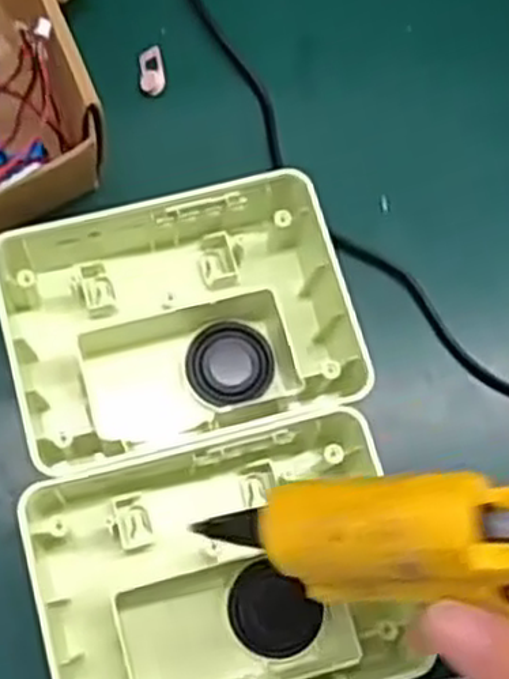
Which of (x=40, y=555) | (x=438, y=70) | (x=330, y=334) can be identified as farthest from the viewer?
(x=438, y=70)

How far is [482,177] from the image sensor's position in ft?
1.534

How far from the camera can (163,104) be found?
1.483 ft

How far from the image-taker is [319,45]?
47.6 centimetres

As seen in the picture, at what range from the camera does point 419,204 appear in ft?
1.498

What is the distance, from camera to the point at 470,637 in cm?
27.3

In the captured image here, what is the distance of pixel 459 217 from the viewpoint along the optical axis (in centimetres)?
46.1

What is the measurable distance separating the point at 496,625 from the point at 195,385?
0.585 ft

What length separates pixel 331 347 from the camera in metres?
0.426

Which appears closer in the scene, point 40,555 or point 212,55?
point 40,555

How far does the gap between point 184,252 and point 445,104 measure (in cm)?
15.9

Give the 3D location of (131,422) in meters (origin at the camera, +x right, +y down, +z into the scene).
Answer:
(-0.054, 0.037, 0.406)

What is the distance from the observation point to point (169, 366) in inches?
16.18

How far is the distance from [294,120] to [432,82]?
7.6cm

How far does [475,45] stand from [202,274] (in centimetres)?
19.2

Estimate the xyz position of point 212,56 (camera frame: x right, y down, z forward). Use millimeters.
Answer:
(-21, -142, 458)

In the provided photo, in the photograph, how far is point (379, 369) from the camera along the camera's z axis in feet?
1.412

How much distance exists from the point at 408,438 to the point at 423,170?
13.4 centimetres

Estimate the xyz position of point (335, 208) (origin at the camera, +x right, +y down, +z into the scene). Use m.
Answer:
(0.039, -0.063, 0.446)

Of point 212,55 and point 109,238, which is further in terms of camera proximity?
point 212,55

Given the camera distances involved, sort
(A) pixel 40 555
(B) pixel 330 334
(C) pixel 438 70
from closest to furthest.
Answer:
(A) pixel 40 555
(B) pixel 330 334
(C) pixel 438 70

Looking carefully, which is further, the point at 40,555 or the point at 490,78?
the point at 490,78

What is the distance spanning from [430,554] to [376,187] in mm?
230
